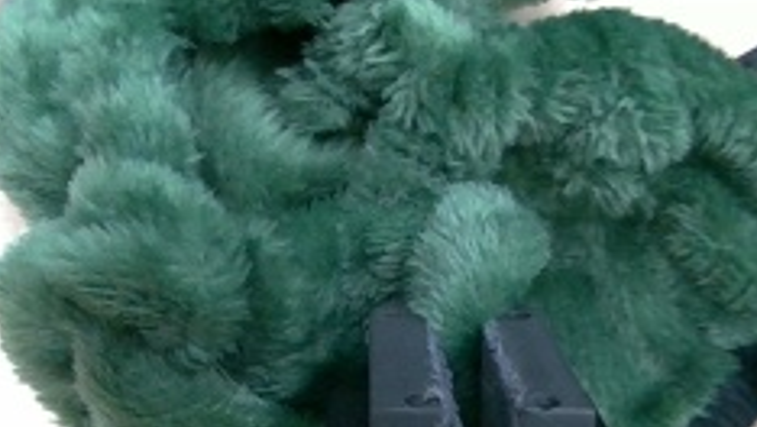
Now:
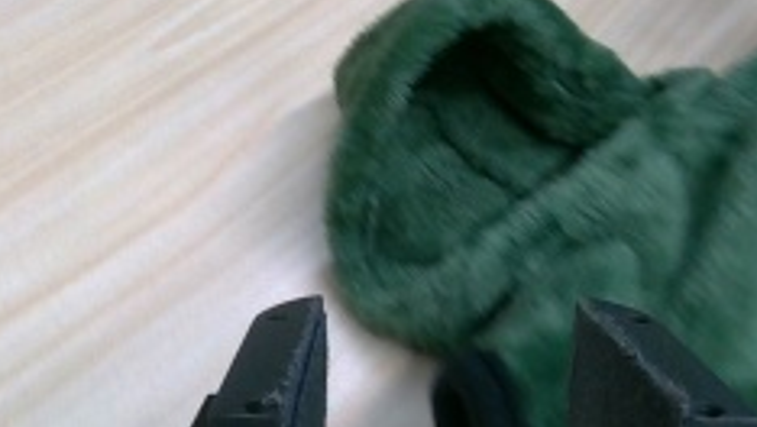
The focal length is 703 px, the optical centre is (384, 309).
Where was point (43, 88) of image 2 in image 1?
out of view
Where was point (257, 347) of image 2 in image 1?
on the gripper
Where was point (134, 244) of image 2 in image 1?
out of view
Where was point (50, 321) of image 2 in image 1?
out of view
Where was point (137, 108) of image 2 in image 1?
out of view
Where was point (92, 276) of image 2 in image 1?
out of view
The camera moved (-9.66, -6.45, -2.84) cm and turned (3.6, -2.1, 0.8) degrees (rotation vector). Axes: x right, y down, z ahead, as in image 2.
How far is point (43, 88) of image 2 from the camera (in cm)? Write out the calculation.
Same point in image 1: out of view, so can't triangulate
Depth by eye ≈ 22.6 cm
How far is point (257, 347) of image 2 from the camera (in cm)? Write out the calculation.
Same point in image 1: it moves with the camera, so can't triangulate
Depth by eye ≈ 8.8 cm
